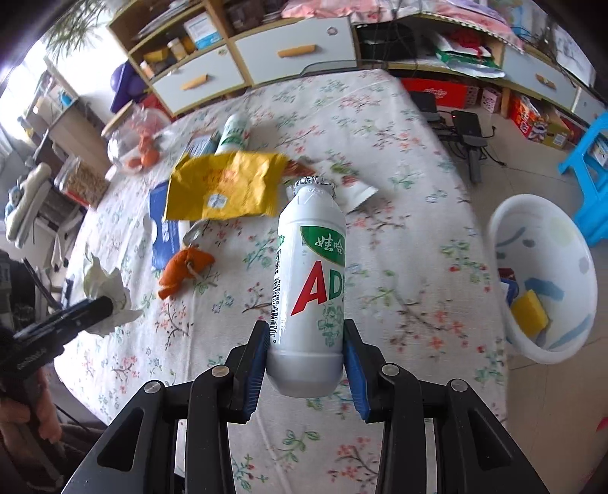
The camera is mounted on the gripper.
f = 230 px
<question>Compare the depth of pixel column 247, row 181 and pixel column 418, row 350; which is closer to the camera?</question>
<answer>pixel column 418, row 350</answer>
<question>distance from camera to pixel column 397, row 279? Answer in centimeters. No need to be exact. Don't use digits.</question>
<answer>seventeen centimetres</answer>
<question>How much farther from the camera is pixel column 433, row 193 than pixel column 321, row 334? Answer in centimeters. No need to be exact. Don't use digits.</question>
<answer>nine centimetres</answer>
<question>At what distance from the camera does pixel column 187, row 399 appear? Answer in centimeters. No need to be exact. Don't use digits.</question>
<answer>seven centimetres</answer>
